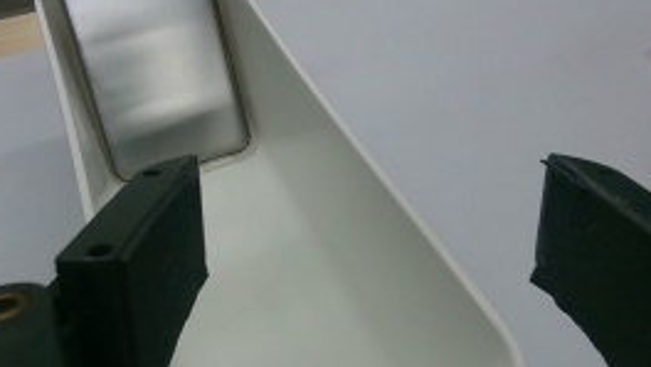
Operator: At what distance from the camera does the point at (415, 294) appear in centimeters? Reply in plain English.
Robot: The point at (415, 294) appears at a camera distance of 18.8 centimetres.
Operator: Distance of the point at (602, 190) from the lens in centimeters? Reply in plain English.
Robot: In this image, the depth of the point at (602, 190) is roughly 8.4 centimetres.
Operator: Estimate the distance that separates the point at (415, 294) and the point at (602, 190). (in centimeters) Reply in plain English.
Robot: The vector from the point at (415, 294) to the point at (602, 190) has a length of 11.1 centimetres.
